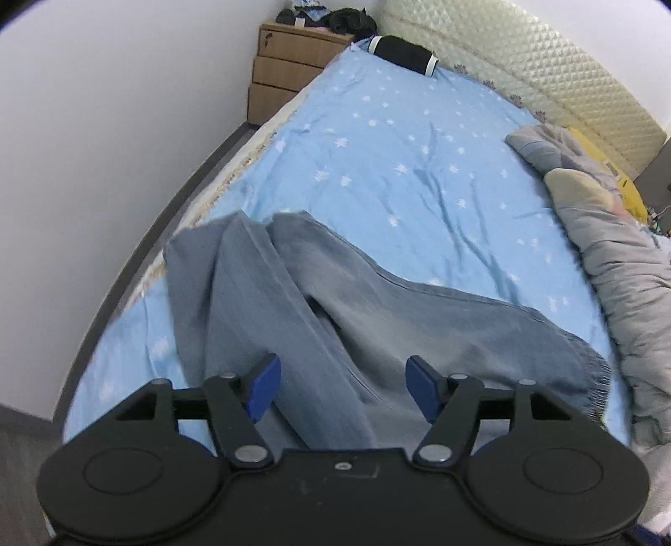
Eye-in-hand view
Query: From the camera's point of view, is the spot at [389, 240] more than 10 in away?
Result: yes
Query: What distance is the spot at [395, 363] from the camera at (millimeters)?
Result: about 331 mm
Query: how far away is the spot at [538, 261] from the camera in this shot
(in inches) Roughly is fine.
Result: about 23 in
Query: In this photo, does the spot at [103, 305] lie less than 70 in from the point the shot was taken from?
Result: yes
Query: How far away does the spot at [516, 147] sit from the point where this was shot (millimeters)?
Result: about 819 mm
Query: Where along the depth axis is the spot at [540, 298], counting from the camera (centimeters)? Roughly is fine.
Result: about 53 cm
